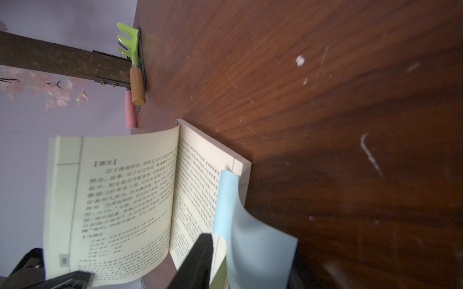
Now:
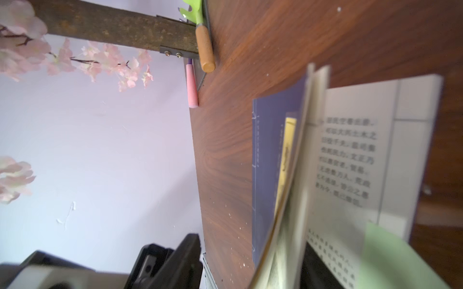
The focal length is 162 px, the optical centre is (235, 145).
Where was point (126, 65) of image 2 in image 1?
[56, 85]
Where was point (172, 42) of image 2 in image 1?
[108, 75]
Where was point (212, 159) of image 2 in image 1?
hidden
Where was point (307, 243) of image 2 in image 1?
moved
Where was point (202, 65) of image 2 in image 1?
[134, 99]
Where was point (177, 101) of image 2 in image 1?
[118, 120]
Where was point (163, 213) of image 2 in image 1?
hidden
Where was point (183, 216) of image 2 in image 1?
hidden
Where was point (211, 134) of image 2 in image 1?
hidden
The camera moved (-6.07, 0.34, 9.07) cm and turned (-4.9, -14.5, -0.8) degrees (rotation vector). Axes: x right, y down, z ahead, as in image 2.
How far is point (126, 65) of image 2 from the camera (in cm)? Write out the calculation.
Same point in image 1: (56, 85)
Lens distortion: small, but non-square pixels can throw off triangulation
Depth by eye ≈ 43.1 cm
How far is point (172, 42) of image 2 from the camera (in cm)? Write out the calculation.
Same point in image 1: (108, 75)
Lens distortion: small, but non-square pixels can throw off triangulation
Depth by eye ≈ 30.8 cm
